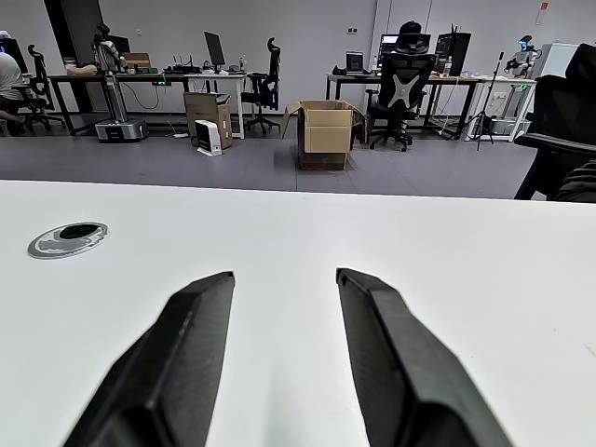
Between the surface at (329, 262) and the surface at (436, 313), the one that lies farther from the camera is the surface at (329, 262).
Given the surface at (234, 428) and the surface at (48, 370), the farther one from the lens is the surface at (48, 370).
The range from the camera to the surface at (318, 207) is 35.2cm.
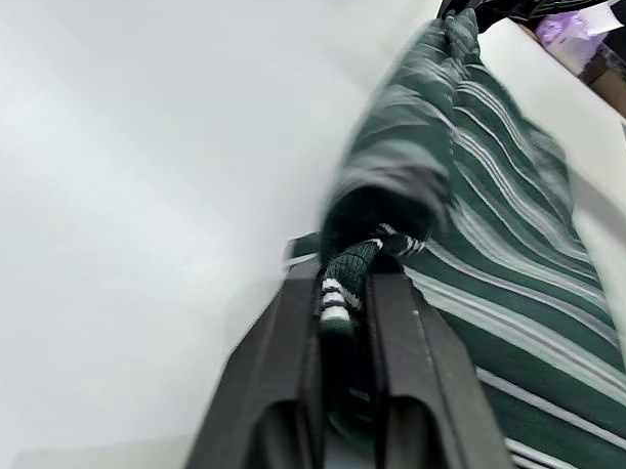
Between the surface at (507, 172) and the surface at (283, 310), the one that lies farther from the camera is the surface at (507, 172).
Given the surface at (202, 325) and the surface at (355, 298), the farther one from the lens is the surface at (202, 325).
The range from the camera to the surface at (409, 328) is 6.0cm.
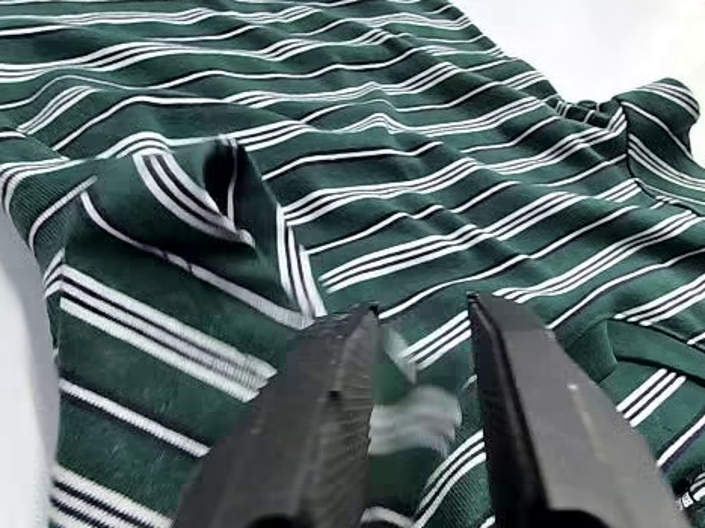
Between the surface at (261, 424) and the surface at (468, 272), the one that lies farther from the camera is the surface at (468, 272).
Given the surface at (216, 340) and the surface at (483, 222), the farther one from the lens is the surface at (483, 222).
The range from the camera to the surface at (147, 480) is 10.9cm.
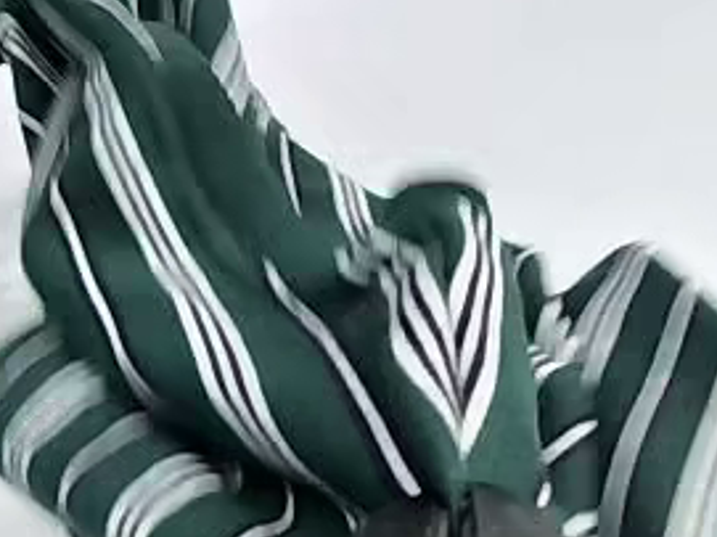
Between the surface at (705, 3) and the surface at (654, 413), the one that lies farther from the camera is the surface at (705, 3).
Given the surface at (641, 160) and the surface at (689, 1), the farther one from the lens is the surface at (689, 1).
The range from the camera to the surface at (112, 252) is 16.6cm.
